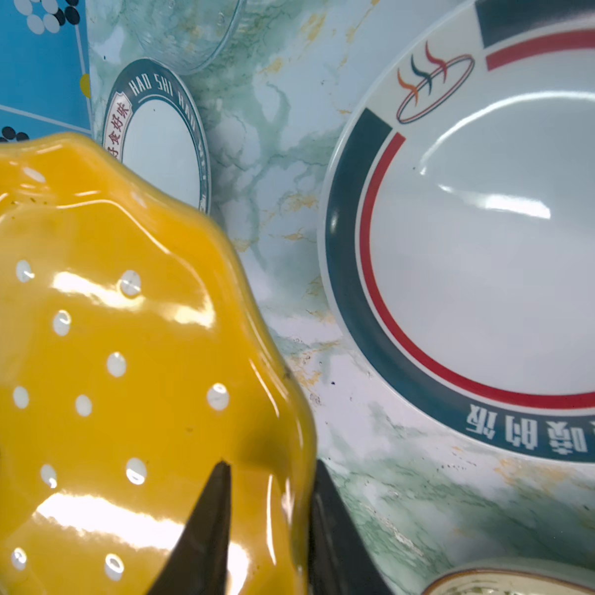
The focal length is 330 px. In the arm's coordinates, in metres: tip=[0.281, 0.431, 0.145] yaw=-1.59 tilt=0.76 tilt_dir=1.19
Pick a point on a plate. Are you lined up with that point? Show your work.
Plate: pixel (81, 334)
Where the gripper would land if it went straight down: (258, 480)
Gap right in the picture: about -0.075 m
Gap up in the picture: about 0.028 m
Picture right, in the arm's axes = (cos(yaw), sin(yaw)) = (cos(-1.59), sin(-1.59)) = (-0.019, -1.000)
Picture up, in the arm's axes = (-sin(yaw), cos(yaw)) = (1.000, -0.019)
Move = gap right * picture right + gap up * picture up = -0.075 * (-0.019, -1.000) + 0.028 * (1.000, -0.019) = (0.029, 0.074) m
New position = tip + move = (0.281, 0.431) + (0.029, 0.074) = (0.310, 0.505) m
Length of the move = sqrt(0.029^2 + 0.074^2) = 0.079 m
Lined up (within 0.02 m)? 0.079 >= 0.02, so no
